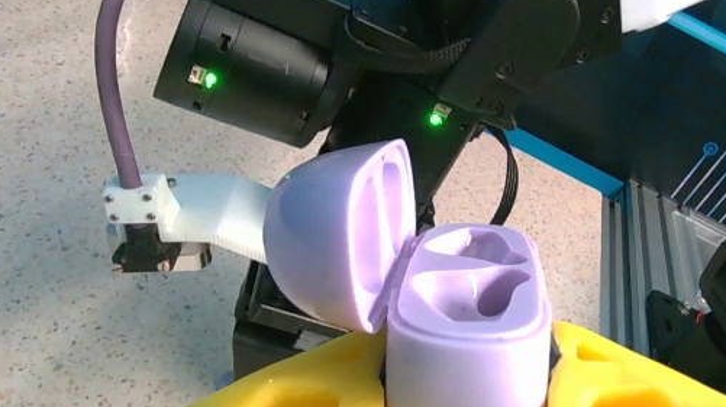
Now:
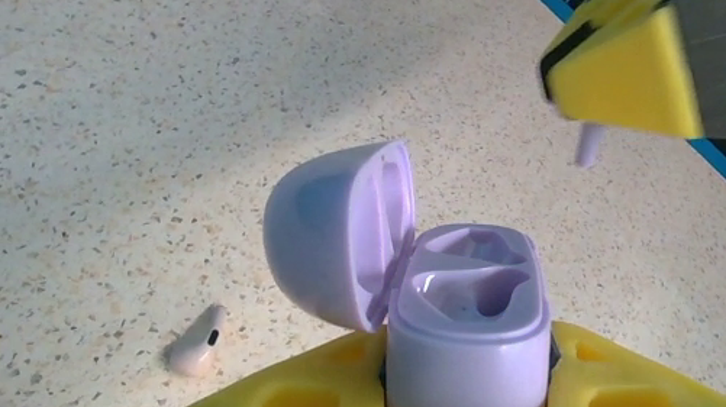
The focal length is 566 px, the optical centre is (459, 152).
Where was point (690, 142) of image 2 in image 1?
[501, 136]
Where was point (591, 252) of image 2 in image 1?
hidden
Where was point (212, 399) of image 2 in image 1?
on the gripper
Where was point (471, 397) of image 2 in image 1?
moved
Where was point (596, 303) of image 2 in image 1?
hidden
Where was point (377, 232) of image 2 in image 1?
moved
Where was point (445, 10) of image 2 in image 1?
hidden
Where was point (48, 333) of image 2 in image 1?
out of view
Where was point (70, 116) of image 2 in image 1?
out of view
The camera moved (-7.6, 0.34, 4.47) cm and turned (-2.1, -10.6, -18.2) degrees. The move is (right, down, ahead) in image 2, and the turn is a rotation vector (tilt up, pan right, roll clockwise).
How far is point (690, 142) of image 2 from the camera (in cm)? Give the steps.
Same point in image 1: (501, 136)
Lens distortion: small
With the camera's turn undone = (501, 136) rotated by (2.1, 10.6, 18.2) degrees = (614, 146)
Parallax in x = 614 - 690 = -76 px
Pixels from centre = 614 - 459 = 155 px
Depth = (focal length * move right - pixels from centre * move ahead) / parallax = (566 * (-7.6) - 155 * 4.47) / (-76) = (-4301.6 - 692.85) / (-76) = -4994.45 / (-76) = 65.7 cm
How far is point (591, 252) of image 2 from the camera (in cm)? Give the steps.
Same point in image 1: hidden, so can't triangulate
Depth by eye ≈ 41.7 cm
